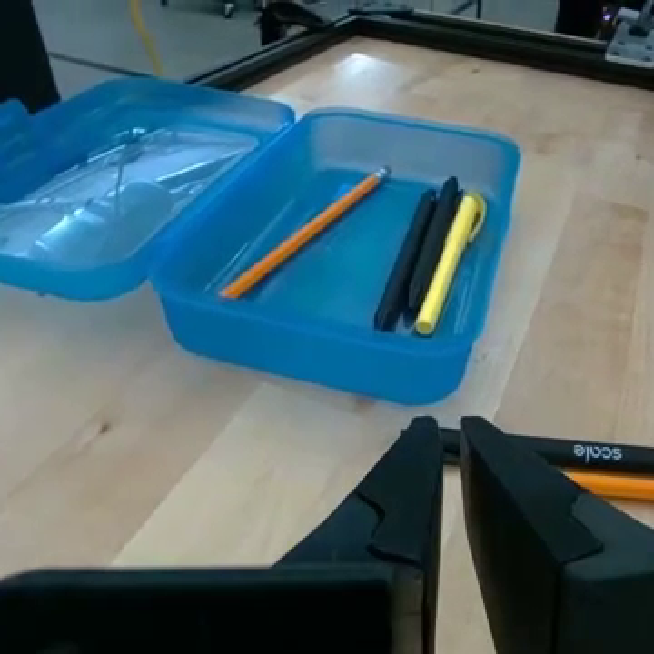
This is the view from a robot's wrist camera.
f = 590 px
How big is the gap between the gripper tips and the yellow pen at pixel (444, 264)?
18.4 centimetres
